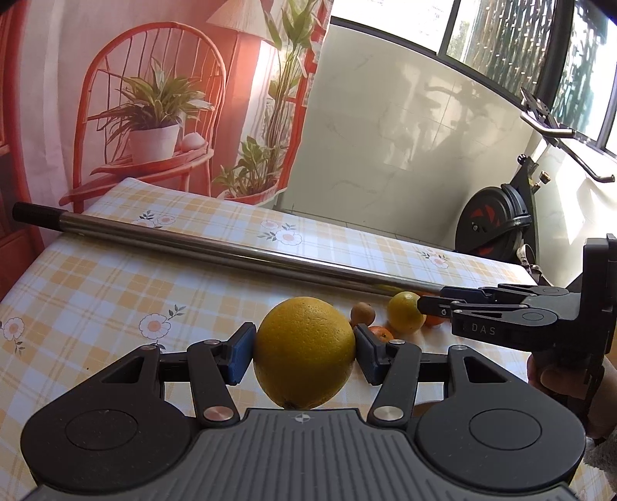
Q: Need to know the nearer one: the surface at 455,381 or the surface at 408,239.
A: The surface at 455,381.
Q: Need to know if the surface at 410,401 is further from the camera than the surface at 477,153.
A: No.
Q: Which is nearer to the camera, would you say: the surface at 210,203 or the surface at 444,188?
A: The surface at 210,203.
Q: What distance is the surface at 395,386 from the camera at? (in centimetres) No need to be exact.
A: ~7 cm.
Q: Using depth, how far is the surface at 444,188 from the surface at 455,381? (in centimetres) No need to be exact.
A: ~159 cm.
